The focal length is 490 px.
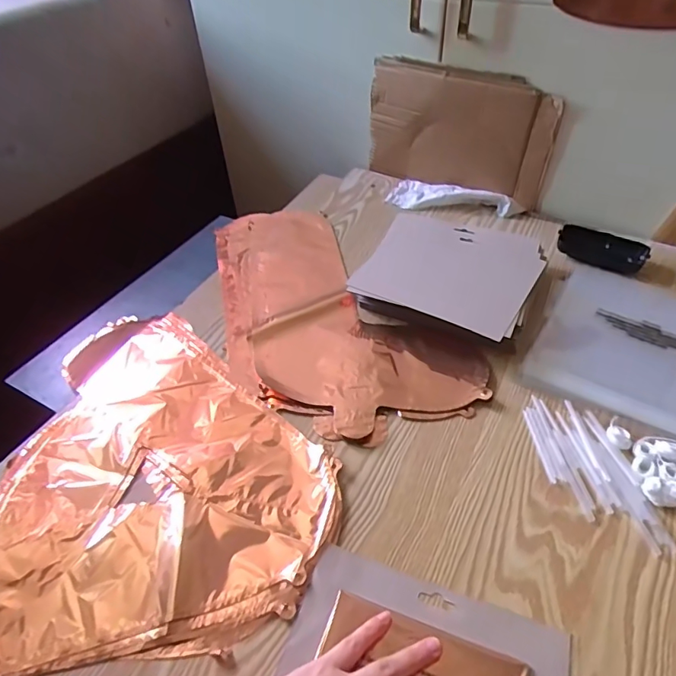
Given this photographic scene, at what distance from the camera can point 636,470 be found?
0.44m

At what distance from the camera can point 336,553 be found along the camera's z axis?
409mm

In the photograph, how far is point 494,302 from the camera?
574 millimetres

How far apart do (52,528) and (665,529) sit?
1.721 ft

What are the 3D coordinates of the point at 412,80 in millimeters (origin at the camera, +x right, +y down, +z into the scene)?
(111, -386, 738)

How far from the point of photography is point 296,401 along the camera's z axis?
0.53 m

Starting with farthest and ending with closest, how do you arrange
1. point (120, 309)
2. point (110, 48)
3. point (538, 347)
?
point (110, 48)
point (120, 309)
point (538, 347)

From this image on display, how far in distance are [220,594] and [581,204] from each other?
2.230 ft

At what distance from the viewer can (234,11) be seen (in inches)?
39.06

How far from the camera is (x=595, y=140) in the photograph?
662 mm

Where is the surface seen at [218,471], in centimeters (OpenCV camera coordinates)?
(-11.3, 12.6, 46.6)

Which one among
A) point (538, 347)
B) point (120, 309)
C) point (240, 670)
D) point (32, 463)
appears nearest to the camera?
point (240, 670)

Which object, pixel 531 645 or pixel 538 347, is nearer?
pixel 531 645

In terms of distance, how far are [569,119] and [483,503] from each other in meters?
0.53

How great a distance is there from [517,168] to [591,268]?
7.63 inches

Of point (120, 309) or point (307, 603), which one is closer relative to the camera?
point (307, 603)

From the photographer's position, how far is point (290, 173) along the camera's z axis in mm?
1268

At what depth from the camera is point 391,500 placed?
444mm

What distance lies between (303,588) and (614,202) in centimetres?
64.2

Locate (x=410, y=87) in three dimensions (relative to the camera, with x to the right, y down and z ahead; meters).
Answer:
(0.110, -0.379, 0.745)

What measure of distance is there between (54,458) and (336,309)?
0.35m

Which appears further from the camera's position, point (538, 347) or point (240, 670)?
point (538, 347)

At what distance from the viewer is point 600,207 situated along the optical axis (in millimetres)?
703
